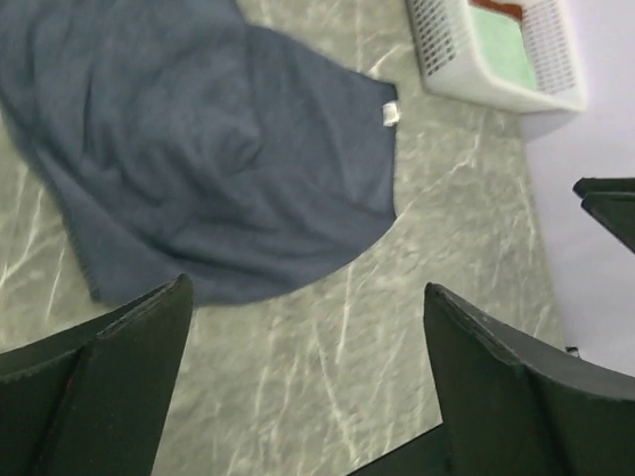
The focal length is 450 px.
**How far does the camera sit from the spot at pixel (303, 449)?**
39.6 cm

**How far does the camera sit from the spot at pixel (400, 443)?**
47.1 cm

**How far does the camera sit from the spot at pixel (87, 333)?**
9.7 cm

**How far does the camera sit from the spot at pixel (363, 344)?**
46.2 cm

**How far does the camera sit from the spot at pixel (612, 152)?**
70.4 cm

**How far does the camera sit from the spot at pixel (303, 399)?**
40.5 cm

